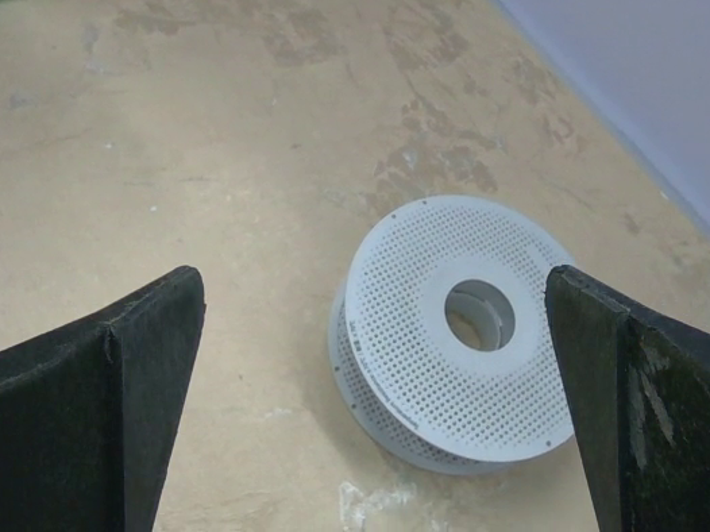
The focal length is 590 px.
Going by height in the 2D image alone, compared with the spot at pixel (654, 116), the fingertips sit lower.
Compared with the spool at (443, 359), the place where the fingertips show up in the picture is higher.
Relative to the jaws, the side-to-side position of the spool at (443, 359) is 4.4cm right.
